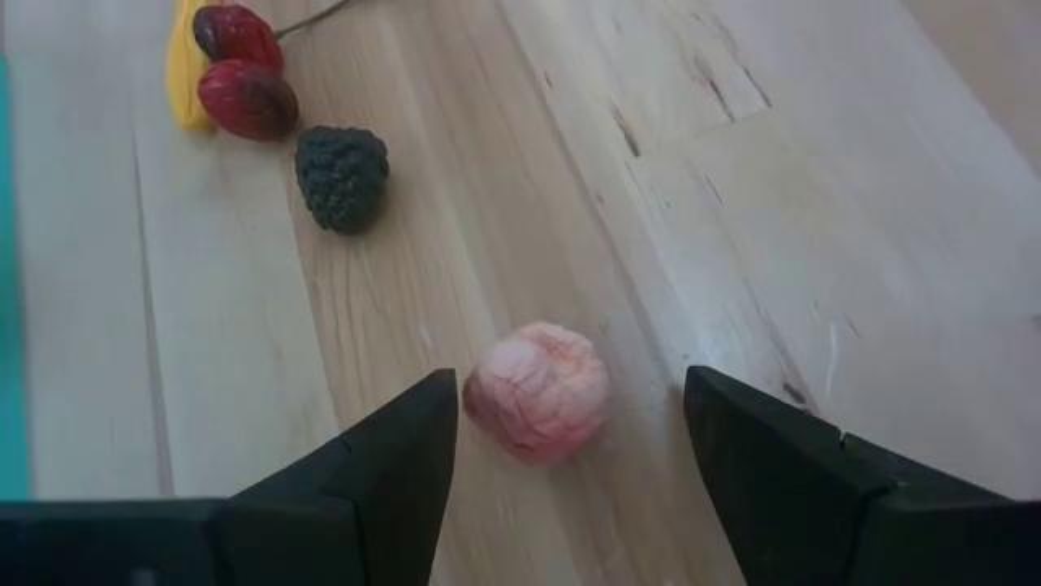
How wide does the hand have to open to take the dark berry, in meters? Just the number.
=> 0.021
